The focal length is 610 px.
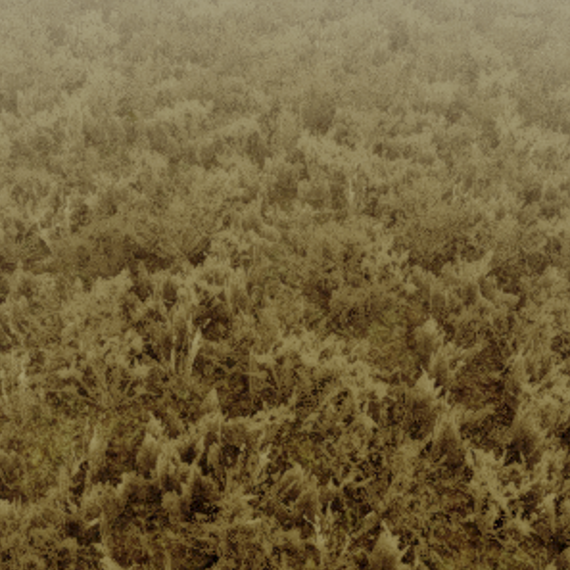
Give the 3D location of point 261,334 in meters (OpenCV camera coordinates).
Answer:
(-0.15, 0.29, 4.24)

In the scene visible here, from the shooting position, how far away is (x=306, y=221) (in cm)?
569

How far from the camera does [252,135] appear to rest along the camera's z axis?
20.8 ft

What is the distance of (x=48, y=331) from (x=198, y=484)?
164 centimetres

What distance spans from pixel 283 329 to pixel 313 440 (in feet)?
2.40

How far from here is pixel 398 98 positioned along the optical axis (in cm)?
690

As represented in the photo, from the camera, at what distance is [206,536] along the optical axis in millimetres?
3527

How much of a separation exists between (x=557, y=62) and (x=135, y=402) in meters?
6.63

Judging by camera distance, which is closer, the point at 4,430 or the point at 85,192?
the point at 4,430

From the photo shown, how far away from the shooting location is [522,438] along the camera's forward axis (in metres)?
4.24

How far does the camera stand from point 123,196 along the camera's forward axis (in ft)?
18.4

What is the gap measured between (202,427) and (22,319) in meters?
1.75

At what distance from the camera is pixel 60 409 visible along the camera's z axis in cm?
431

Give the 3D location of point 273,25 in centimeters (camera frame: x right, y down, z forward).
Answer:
(-16, -371, 826)

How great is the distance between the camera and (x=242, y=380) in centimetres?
455

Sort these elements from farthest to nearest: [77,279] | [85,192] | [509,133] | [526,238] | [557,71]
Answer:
1. [557,71]
2. [509,133]
3. [85,192]
4. [526,238]
5. [77,279]

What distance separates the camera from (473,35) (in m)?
8.42

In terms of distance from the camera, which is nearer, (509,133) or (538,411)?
(538,411)

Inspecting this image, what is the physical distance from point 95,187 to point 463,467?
12.5 feet

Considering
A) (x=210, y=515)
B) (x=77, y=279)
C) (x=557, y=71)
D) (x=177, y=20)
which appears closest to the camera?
(x=210, y=515)

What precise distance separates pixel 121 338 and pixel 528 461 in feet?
8.75

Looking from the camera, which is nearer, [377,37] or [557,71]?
[557,71]

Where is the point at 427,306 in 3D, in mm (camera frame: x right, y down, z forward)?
(1171, 135, 5133)
